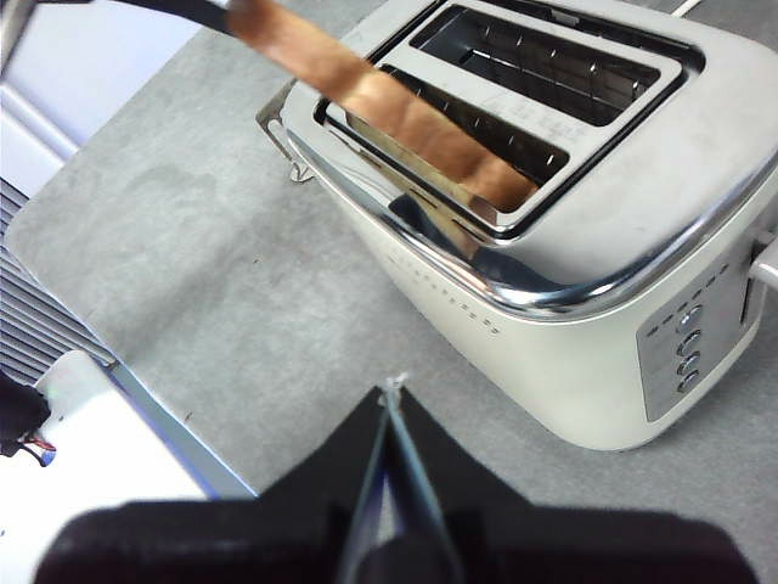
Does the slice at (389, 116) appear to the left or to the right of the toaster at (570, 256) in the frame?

left

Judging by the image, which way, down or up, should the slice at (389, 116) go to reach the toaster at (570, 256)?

down

